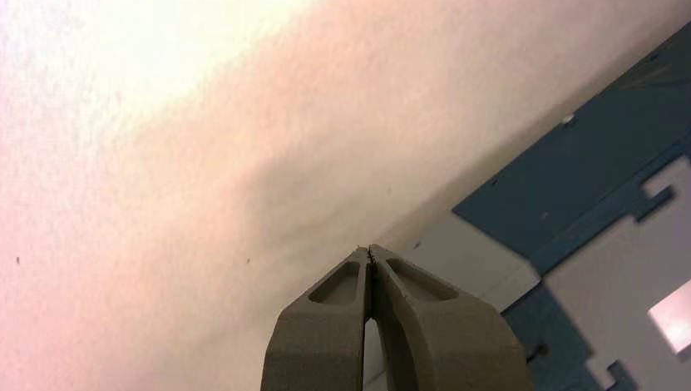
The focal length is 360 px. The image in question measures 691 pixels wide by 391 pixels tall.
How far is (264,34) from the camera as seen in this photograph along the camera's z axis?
0.187m

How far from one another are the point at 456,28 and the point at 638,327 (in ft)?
0.520

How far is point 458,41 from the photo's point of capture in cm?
19.4

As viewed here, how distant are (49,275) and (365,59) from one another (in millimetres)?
213

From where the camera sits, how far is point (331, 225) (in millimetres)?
207

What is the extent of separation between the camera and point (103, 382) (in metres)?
0.212

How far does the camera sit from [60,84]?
0.602ft

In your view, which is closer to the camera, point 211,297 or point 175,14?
point 175,14

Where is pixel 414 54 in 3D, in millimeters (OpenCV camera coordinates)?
(37, -76, 194)

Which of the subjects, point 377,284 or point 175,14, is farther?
point 175,14

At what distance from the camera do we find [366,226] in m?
0.208

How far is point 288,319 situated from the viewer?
0.081 metres

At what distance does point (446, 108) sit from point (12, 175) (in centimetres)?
23.6

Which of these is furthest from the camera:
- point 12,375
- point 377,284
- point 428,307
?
point 12,375

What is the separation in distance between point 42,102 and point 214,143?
0.088 meters

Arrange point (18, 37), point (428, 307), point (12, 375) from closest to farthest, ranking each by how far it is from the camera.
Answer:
1. point (428, 307)
2. point (18, 37)
3. point (12, 375)

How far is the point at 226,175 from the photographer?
0.649 ft

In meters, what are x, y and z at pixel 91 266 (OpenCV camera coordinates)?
(-0.143, 0.040, 0.201)

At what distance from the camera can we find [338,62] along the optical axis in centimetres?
19.2

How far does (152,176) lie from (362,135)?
11.7 cm

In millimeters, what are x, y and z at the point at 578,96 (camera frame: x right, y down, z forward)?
(132, -56, 204)

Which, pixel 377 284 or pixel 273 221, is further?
pixel 273 221

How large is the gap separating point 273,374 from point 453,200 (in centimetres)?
16.3
